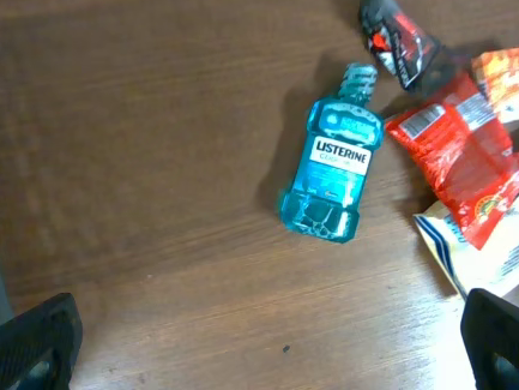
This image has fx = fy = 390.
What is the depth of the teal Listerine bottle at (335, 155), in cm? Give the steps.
Actual size ≈ 17.1 cm
Edges: (313, 235), (361, 65)
Size in the image = √((361 − 313)² + (235 − 65)²) = 177 px
Depth = focal length × actual size / size in the image = 390 × 17.1 / 177 = 37.7 cm
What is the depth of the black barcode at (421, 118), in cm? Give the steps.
Actual size ≈ 4.5 cm
Edges: (405, 133), (439, 104)
Size in the image = √((439 − 405)² + (133 − 104)²) = 45 px
Depth = focal length × actual size / size in the image = 390 × 4.5 / 45 = 39.0 cm
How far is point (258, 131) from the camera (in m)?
0.41
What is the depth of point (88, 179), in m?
0.39
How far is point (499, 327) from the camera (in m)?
0.08
